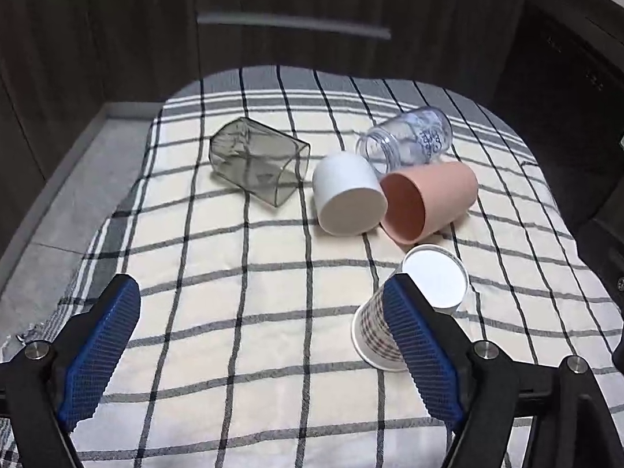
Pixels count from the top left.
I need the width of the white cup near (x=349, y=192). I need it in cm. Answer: I'd estimate 6.5 cm.
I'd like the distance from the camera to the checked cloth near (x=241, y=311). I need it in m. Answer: Approximately 0.289 m.
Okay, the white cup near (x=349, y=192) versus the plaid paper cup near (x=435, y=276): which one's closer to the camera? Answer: Should be the plaid paper cup.
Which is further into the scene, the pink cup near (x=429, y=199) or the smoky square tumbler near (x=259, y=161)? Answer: The smoky square tumbler, it's more distant.
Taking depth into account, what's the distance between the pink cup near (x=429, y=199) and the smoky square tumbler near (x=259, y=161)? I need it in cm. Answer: Just about 16.8 cm.
